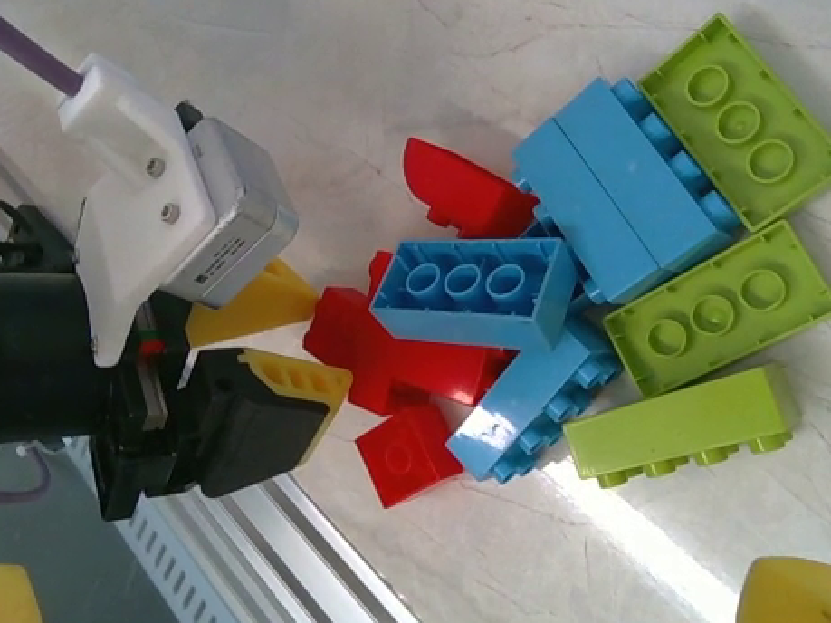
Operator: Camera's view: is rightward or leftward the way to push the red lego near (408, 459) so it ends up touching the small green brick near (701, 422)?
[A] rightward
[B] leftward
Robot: [A]
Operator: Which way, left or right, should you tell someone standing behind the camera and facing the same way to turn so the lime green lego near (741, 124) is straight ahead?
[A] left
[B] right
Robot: [B]
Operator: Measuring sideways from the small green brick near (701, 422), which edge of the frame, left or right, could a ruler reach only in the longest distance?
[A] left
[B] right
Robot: [A]
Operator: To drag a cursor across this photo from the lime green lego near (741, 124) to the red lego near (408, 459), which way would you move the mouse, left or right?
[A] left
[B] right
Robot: [A]
